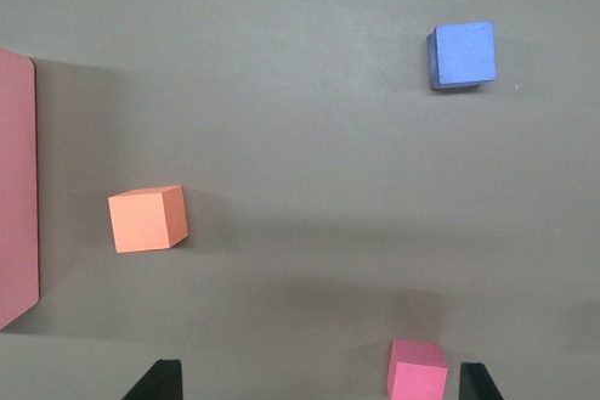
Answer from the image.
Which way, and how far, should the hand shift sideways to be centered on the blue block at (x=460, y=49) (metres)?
right 0.120 metres
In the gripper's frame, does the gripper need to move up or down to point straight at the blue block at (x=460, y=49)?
up
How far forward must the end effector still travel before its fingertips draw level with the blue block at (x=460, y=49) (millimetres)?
330 millimetres
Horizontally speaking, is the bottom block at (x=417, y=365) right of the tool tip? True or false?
true
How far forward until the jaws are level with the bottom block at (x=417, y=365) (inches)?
13.9 inches
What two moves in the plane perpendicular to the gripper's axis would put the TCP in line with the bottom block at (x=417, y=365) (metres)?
right 0.083 metres / down 0.162 metres
